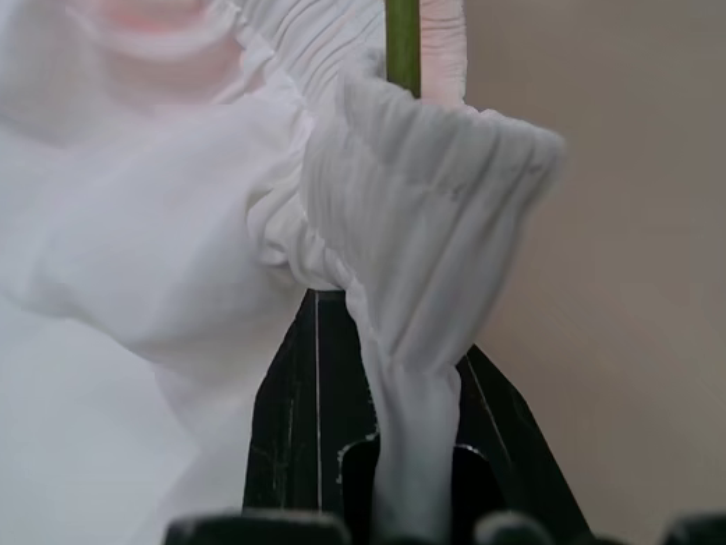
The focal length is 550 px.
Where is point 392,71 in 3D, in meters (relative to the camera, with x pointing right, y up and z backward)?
(0.004, 0.025, -0.067)

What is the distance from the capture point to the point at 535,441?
0.211 ft

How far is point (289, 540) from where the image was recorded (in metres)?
0.046

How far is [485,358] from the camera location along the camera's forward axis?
0.068 metres

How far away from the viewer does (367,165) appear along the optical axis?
0.207 ft

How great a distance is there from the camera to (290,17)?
108mm

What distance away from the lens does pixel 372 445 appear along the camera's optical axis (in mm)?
60

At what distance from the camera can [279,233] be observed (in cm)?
8.5

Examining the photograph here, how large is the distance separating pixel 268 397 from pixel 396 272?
2.1 cm

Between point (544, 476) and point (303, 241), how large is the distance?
0.045 meters

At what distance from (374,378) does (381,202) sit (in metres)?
0.020

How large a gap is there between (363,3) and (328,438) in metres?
0.078

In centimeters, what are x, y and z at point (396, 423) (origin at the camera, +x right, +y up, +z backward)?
(0.4, -1.7, -6.4)

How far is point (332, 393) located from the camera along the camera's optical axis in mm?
62

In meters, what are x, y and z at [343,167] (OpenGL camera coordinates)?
(-0.002, 0.013, -0.067)

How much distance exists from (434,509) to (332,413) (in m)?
0.016

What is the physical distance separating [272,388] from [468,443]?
0.91 inches

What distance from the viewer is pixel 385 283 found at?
65 mm
